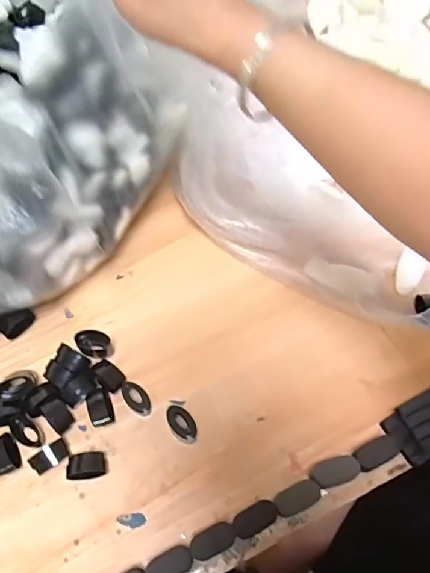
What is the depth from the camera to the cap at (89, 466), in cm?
38.5
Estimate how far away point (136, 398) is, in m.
0.401
